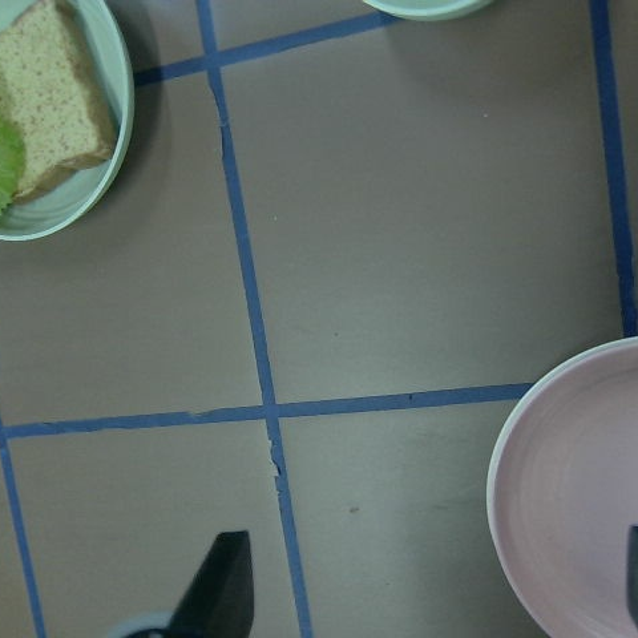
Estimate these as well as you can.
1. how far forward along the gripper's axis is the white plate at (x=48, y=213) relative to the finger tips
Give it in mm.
304
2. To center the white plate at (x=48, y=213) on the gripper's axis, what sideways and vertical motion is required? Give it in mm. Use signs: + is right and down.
(-264, -103)
